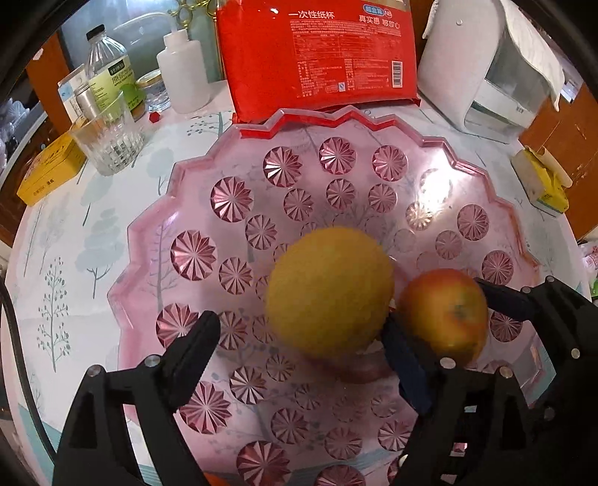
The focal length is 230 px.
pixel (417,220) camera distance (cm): 16.6
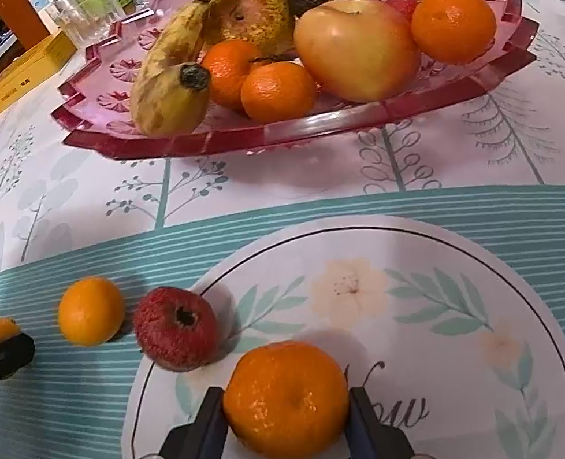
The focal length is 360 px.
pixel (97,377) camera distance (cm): 14.6
